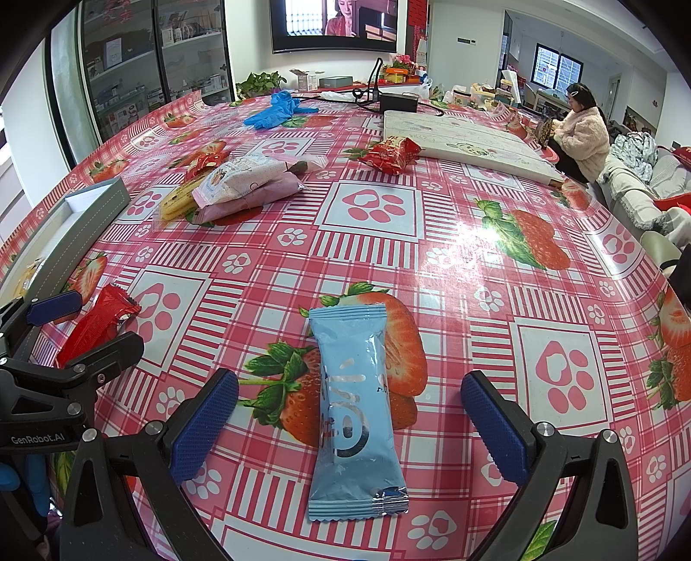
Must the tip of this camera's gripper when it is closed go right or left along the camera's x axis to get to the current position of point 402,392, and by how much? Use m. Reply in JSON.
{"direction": "right", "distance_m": 0.022}

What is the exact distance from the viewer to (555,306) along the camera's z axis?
0.131 metres

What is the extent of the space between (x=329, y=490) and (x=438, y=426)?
0.051 m

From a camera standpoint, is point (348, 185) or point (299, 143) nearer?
point (348, 185)

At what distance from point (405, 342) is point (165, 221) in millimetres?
218

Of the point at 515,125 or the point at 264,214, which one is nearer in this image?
the point at 264,214

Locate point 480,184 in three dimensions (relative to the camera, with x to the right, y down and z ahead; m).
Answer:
(0.128, -0.107, 0.221)

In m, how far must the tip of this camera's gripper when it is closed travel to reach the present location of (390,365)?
0.023

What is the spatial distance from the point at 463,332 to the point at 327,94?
1.769 ft

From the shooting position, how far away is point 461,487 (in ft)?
0.259

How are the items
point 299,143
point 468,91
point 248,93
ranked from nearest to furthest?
point 299,143 < point 468,91 < point 248,93

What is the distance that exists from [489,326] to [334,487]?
4.19 inches

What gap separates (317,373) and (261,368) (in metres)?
0.026

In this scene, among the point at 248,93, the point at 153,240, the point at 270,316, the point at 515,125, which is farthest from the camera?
the point at 248,93

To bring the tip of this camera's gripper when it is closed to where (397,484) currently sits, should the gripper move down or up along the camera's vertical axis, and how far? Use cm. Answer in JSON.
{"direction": "down", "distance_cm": 3.0}

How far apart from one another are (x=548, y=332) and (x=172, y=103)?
0.763 metres

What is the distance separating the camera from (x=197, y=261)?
0.513 ft

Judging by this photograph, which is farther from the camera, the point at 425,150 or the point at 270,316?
the point at 425,150

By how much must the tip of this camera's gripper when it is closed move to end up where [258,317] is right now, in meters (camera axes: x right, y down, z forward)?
(-0.046, -0.025, 0.001)

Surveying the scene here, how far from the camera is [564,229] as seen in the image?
0.183m

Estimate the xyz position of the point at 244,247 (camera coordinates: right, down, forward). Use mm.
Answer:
(-67, -30, 161)

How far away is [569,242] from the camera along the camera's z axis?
6.74 inches

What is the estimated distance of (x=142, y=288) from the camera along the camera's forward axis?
0.142m

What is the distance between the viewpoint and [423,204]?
7.49 inches

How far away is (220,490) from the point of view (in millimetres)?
77

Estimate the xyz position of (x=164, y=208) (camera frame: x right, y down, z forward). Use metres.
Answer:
(-0.157, -0.074, 0.180)

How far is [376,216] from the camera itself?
179mm
